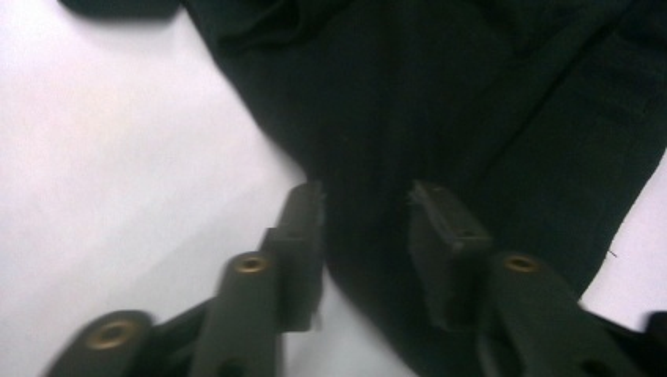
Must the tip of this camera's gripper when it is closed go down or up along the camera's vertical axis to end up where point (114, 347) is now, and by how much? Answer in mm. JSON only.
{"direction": "down", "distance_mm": 19}

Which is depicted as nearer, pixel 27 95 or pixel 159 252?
pixel 159 252

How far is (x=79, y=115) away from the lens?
0.497 feet

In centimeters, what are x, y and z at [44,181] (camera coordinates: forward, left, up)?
(13.4, 11.5, 0.2)

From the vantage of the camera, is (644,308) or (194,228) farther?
(644,308)

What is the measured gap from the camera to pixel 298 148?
0.502 ft

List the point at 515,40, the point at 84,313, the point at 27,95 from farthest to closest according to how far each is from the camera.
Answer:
1. the point at 515,40
2. the point at 27,95
3. the point at 84,313

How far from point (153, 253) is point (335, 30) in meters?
0.14

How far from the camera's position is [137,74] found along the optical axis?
16.7cm

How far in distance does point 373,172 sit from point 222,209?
6.6cm

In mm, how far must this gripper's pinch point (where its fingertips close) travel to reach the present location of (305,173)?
42

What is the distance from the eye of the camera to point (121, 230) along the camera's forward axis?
128 millimetres

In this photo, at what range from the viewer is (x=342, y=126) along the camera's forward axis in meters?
0.16

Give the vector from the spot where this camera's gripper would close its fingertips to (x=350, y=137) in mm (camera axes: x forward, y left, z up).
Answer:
(46, 3, 30)

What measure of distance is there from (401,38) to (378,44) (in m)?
0.01

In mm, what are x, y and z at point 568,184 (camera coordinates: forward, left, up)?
(161, -112, 1)

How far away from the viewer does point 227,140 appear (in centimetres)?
15.4

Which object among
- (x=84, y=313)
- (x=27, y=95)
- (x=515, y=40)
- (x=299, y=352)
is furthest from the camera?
(x=515, y=40)

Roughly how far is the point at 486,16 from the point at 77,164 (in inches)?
9.09

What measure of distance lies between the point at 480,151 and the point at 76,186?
0.581ft

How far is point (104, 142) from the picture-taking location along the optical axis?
146 mm

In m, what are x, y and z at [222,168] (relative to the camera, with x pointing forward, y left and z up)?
(0.147, 0.047, 0.008)

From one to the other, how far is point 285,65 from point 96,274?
0.410 feet

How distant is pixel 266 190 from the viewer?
0.14m

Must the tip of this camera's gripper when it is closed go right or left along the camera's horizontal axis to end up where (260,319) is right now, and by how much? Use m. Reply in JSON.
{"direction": "left", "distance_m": 0.023}

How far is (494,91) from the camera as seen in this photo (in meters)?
0.18

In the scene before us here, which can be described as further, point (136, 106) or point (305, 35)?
point (305, 35)
